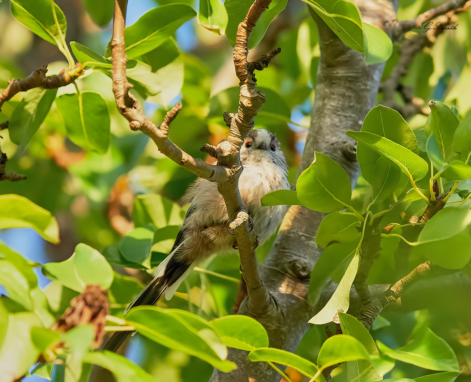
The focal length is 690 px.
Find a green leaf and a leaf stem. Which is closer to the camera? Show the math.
Green leaf: pixel (179, 335), depth ≈ 28.9 cm
Leaf stem: pixel (400, 238), depth ≈ 35.5 cm
Depths: 28.9 < 35.5
Answer: green leaf
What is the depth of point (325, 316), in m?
0.333
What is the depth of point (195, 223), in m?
0.483
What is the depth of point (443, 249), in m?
0.322
